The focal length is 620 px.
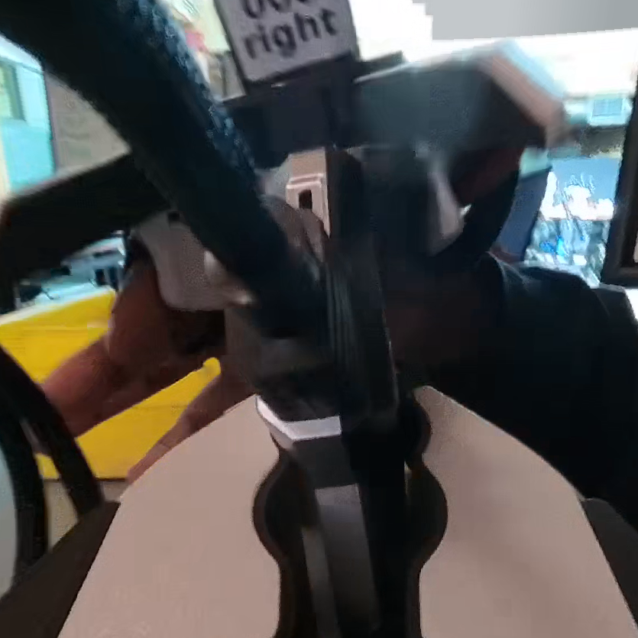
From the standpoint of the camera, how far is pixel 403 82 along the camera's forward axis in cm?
15.0

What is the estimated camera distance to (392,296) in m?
0.200

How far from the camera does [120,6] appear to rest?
0.175ft

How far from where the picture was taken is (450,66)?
129 mm

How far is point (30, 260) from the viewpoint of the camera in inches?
5.02

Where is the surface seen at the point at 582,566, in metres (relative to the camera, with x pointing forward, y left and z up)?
(0.075, -0.035, -0.033)

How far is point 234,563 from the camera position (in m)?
0.078

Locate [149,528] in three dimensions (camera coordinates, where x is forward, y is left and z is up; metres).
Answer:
(0.086, 0.024, -0.030)

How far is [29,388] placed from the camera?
116 mm

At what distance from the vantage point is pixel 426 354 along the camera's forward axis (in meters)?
0.222

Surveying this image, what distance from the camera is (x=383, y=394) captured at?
98 mm

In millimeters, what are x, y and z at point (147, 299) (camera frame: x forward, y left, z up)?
(175, 46, 3)
